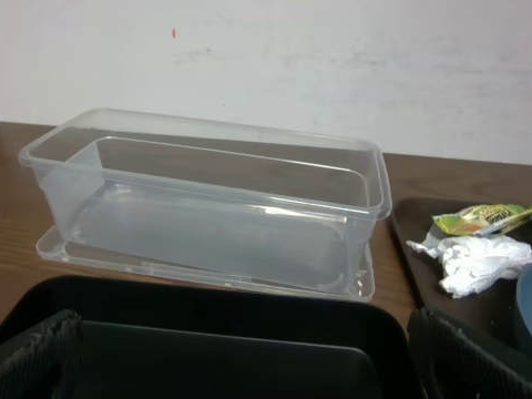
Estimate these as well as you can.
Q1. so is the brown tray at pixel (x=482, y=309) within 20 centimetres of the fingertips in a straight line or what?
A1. No

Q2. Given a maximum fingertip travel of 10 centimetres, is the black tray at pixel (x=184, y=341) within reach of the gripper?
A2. No

